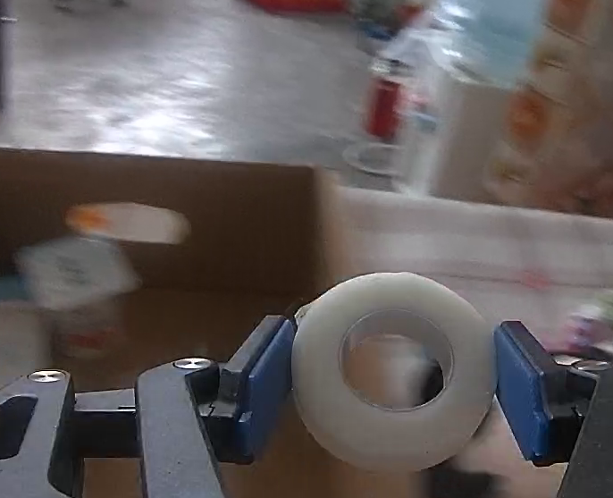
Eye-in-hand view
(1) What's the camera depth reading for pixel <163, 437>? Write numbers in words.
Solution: nine centimetres
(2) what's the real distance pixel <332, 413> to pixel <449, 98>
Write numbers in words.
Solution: one hundred centimetres
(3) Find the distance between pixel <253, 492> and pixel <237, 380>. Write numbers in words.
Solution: twenty-seven centimetres
